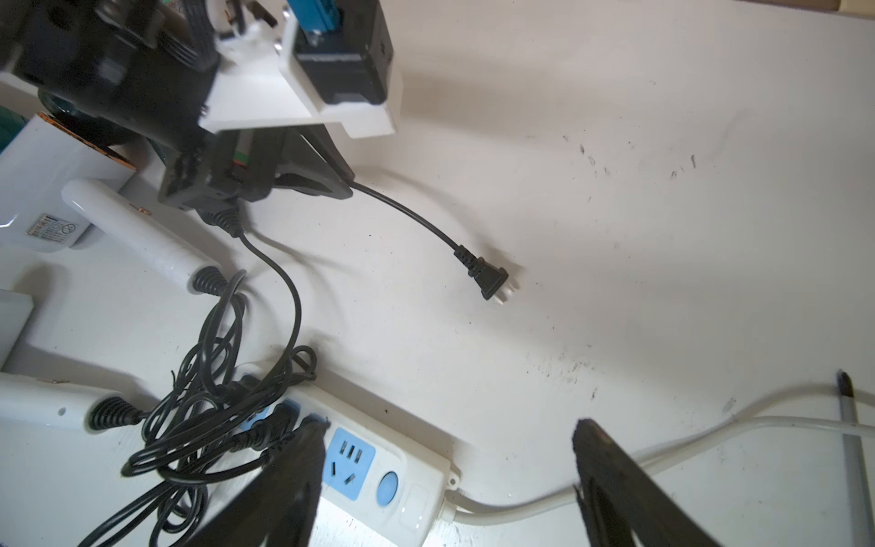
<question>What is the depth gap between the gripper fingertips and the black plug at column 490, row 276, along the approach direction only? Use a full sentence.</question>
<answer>The approach-axis offset between the TCP and the black plug at column 490, row 276 is 16.2 cm.</answer>
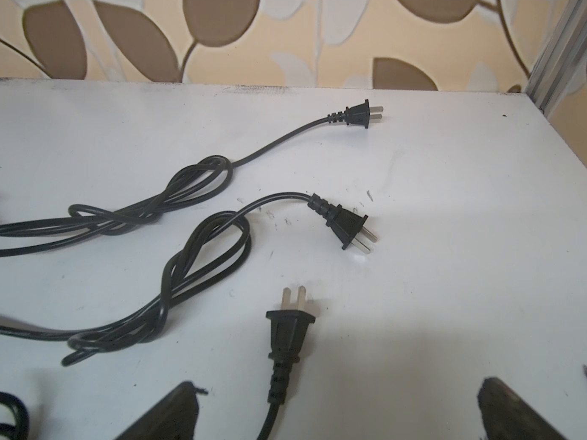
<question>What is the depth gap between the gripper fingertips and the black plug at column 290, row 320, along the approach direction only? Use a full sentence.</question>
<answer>The approach-axis offset between the TCP and the black plug at column 290, row 320 is 7.1 cm.</answer>
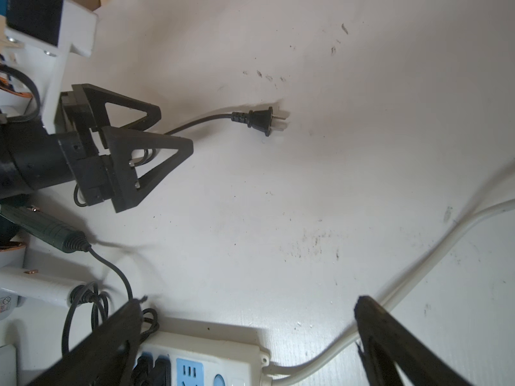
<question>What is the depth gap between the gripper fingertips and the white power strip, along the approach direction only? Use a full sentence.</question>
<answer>The approach-axis offset between the TCP and the white power strip is 5.8 cm.</answer>
